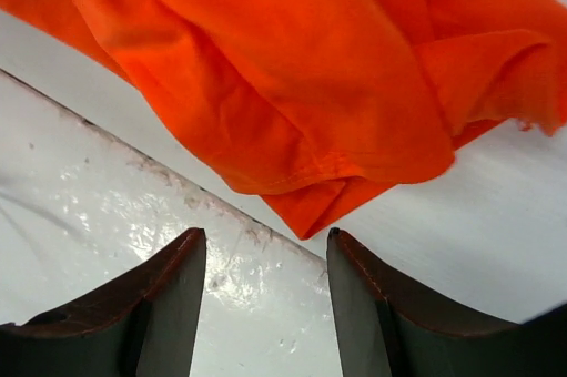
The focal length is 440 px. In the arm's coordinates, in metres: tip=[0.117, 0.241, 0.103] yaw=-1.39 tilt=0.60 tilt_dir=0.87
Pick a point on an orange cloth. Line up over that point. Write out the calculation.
Orange cloth: at (321, 52)
Where the gripper would land: (323, 171)
Gap right in the image ≈ 0.006 m
Gap up in the image ≈ 0.058 m
Image right, in the arm's axes = (cos(yaw), sin(yaw)) = (cos(-1.39), sin(-1.39)) = (0.180, -0.984)
Image up, in the arm's axes = (-sin(yaw), cos(yaw)) = (0.984, 0.180)
Move = gap right · image right + gap up · image up = 0.006 · (0.180, -0.984) + 0.058 · (0.984, 0.180) = (0.058, 0.005) m
New position = tip + move = (0.117, 0.241) + (0.058, 0.005) = (0.175, 0.246) m
Distance to move = √(0.058² + 0.005²) = 0.058 m
Lined up already (within 0.02 m)? 0.058 ≥ 0.02, so no
